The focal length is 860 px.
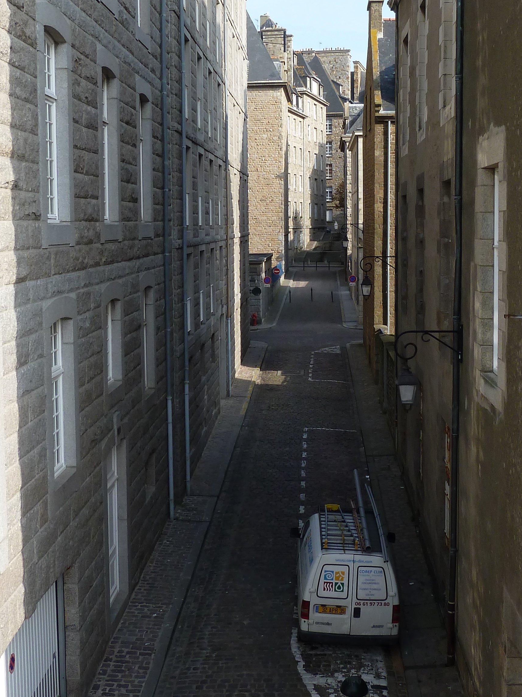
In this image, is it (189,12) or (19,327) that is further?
(189,12)

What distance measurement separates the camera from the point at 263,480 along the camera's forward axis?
805 inches

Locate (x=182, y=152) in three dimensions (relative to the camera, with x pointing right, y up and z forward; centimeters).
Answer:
(-171, 428, 1875)

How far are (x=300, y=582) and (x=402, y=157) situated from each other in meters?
9.92

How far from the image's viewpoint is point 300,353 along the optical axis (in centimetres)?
3712

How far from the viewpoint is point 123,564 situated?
13706mm

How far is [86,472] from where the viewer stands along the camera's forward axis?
36.9ft

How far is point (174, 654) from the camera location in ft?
41.6

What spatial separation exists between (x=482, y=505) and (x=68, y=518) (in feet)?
15.9

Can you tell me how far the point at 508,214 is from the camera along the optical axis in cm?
839

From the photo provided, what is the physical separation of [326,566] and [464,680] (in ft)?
7.48

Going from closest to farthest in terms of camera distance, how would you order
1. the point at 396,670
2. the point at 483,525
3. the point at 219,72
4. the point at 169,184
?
1. the point at 483,525
2. the point at 396,670
3. the point at 169,184
4. the point at 219,72

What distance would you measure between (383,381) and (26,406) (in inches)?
715

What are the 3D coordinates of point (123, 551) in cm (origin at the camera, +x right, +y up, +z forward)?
(-208, -308, 1367)

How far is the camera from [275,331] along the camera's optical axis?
43912 mm

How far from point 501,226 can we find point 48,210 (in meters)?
5.09

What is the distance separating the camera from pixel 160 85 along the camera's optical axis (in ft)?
52.9

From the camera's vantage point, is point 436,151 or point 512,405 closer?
point 512,405

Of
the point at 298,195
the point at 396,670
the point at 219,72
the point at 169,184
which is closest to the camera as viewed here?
the point at 396,670

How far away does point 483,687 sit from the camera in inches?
396

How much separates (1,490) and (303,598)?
18.0 ft

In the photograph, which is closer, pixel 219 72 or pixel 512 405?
pixel 512 405

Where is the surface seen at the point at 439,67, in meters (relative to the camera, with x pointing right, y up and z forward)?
(2.79, 4.39, 13.11)
